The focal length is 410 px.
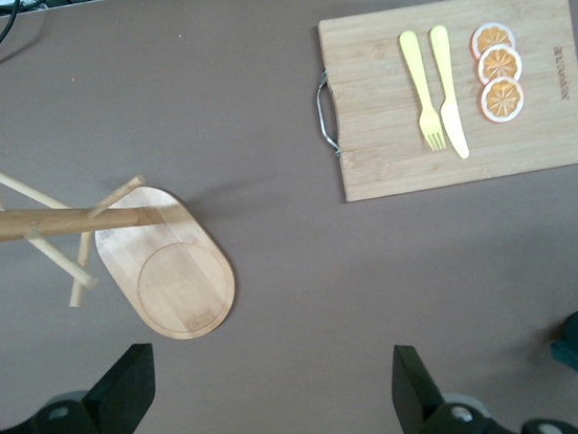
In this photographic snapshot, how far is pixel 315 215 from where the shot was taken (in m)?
0.546

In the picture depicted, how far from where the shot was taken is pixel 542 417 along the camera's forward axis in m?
0.546

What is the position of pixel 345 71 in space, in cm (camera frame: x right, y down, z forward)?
(7.3, -18.8, 52.4)

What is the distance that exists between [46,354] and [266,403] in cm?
30.7

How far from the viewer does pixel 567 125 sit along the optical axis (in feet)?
1.710

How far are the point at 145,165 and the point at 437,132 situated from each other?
1.275 ft

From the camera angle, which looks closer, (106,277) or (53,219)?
(53,219)

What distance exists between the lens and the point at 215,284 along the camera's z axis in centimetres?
54.1

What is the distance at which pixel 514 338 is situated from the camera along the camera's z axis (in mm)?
544

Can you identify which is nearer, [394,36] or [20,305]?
[394,36]

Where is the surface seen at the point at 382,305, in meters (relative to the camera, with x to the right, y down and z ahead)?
(0.127, 0.120, 0.547)

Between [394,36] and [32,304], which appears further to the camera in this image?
[32,304]

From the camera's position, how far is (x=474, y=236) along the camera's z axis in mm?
542

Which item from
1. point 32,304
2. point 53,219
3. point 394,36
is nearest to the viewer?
point 53,219

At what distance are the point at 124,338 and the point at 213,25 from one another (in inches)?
17.24

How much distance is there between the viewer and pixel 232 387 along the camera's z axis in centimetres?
55.3

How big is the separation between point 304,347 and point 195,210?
0.236 metres

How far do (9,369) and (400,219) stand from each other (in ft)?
1.863

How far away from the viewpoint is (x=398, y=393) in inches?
5.56

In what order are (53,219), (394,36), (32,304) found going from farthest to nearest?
(32,304)
(394,36)
(53,219)

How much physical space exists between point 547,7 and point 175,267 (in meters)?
0.595

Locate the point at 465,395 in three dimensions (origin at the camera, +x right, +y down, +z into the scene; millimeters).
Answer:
(241, 244, 547)

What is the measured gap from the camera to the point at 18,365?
557 mm
